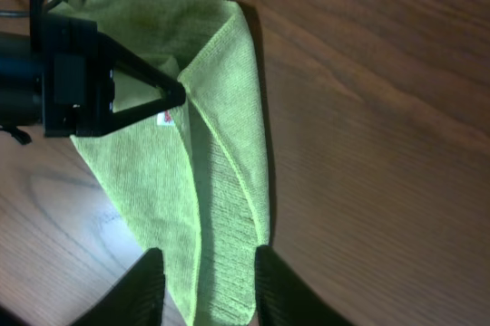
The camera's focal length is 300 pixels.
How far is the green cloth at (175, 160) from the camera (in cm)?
29.0
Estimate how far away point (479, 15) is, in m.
0.212
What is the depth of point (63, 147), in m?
0.303
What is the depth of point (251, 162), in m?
0.252
